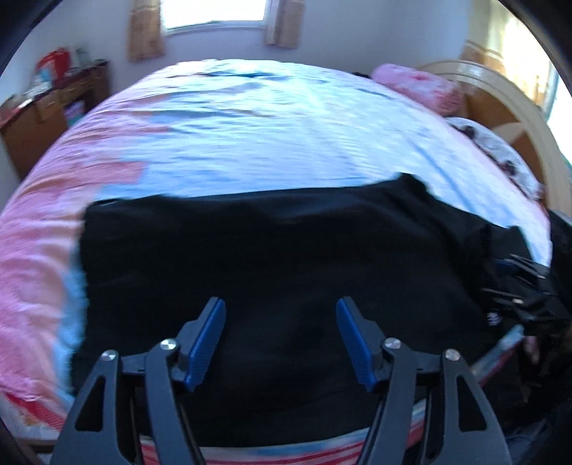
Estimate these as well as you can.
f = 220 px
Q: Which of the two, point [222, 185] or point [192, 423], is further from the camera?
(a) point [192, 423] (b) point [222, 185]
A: b
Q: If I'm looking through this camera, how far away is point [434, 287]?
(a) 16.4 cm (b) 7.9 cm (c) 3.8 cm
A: a
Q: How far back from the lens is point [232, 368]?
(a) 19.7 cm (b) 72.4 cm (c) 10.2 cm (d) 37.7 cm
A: c
